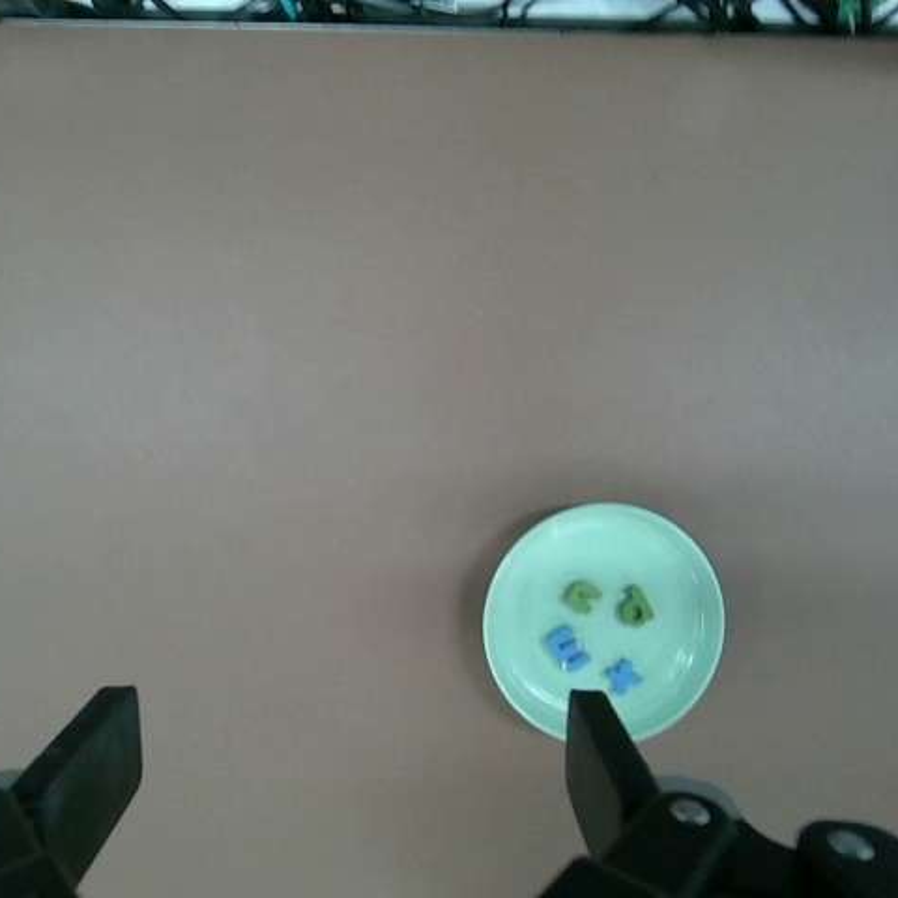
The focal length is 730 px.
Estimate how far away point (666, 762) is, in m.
0.622
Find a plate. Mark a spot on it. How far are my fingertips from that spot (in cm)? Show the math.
Where the fingertips would meet: pixel (353, 731), depth ≈ 16.4 cm
Plate: pixel (623, 550), depth ≈ 61.0 cm
Forward = object depth - fingertip depth = 61.0 - 16.4 = 44.6 cm
Right of the fingertips ≈ 20.0 cm
Down from the fingertips ≈ 1.7 cm
Total distance = √(forward² + right² + down²) = √(44.6² + 20.0² + 1.7²) = 48.9 cm
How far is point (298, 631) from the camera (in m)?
0.613
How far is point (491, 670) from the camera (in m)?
0.618
